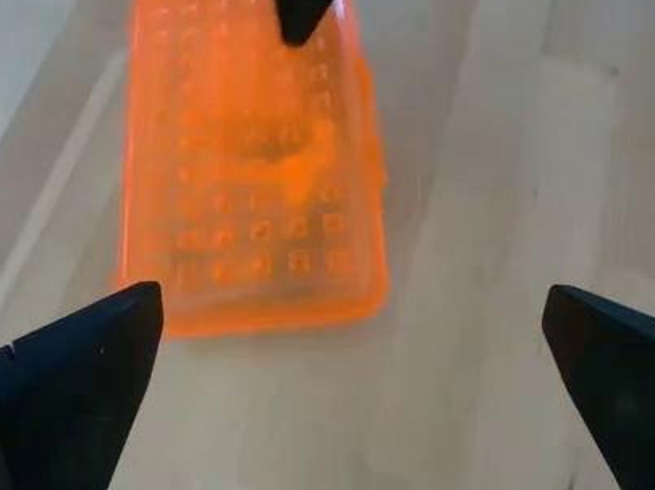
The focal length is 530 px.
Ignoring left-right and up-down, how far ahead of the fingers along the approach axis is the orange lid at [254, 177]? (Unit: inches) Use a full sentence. To be level with the orange lid at [254, 177], the gripper must still advance 7.0 inches.
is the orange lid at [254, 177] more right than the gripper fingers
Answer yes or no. No.
